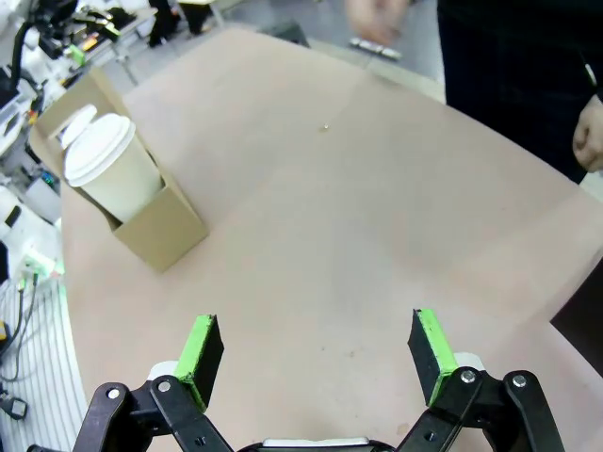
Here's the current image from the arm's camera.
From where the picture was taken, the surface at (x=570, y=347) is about 0.22 m away.
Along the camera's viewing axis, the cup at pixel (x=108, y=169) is 0.29 m out.
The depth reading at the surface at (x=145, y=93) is 0.76 m.
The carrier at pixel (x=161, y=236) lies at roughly 0.37 m from the camera.
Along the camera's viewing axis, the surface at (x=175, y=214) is 0.37 m out.
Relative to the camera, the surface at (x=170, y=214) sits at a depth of 0.36 m.
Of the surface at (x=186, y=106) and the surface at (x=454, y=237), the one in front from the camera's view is the surface at (x=454, y=237).
